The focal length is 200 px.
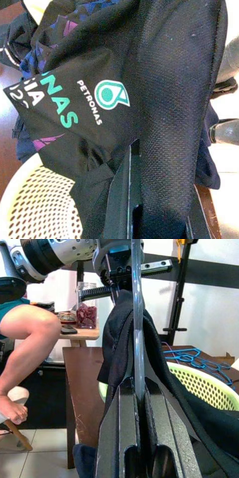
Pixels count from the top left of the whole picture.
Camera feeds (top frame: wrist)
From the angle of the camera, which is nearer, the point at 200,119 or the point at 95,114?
the point at 200,119

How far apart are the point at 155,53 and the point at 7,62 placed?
15.25 inches

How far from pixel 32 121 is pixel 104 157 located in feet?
0.35

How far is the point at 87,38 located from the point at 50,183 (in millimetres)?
319

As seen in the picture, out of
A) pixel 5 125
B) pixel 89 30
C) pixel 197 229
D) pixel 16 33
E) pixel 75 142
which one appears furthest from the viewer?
pixel 5 125

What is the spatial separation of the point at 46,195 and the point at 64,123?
258 mm

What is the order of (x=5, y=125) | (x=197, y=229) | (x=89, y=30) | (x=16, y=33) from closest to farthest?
(x=197, y=229) → (x=89, y=30) → (x=16, y=33) → (x=5, y=125)

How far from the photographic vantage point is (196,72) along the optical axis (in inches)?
2.44

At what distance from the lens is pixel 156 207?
0.198ft

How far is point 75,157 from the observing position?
0.22 metres

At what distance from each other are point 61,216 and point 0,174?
6.85 inches

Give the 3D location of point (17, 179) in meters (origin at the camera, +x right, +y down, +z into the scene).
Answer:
(-0.172, 0.102, 0.345)

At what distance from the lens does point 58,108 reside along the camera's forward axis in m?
0.19

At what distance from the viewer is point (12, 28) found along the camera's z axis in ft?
1.12

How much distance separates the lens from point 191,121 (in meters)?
0.06

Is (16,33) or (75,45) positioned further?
(16,33)

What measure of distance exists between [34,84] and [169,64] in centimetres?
18.3

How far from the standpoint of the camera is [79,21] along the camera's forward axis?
0.889ft

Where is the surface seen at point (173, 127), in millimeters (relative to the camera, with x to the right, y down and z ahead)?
(16, 2, 61)

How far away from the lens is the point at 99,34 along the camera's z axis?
14.7 centimetres

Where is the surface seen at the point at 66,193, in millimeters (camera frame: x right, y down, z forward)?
(-108, 151, 413)

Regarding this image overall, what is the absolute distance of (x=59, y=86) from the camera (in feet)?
0.62
